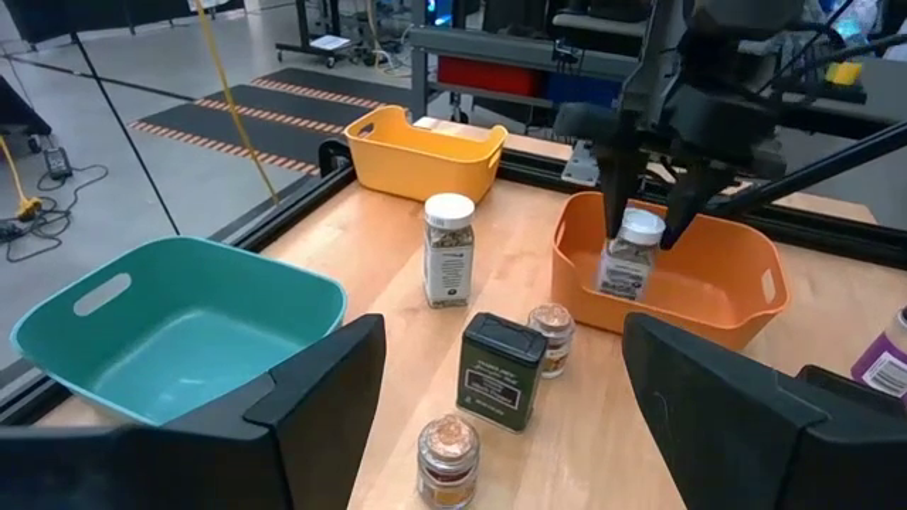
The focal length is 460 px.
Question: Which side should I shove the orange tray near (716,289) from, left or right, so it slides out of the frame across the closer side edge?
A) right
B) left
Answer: B) left

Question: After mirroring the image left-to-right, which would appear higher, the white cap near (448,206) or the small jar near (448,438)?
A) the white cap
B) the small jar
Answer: A) the white cap

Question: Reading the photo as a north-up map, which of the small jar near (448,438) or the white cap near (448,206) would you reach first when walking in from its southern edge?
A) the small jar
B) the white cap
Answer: A) the small jar

